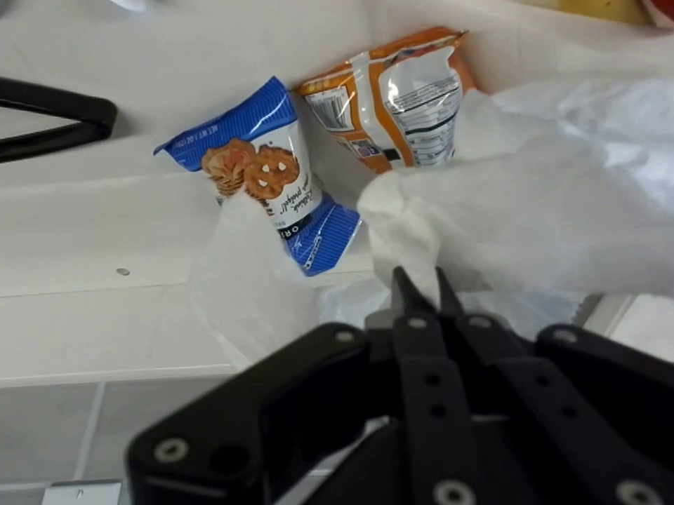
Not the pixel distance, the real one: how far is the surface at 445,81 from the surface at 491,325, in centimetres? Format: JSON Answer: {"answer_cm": 23.2}
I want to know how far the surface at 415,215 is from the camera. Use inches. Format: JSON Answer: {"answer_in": 6.6}
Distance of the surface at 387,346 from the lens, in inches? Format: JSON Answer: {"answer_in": 4.9}
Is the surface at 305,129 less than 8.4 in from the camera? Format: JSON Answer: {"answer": false}
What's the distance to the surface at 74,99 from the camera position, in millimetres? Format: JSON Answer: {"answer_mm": 367}
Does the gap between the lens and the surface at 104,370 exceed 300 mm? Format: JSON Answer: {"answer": true}
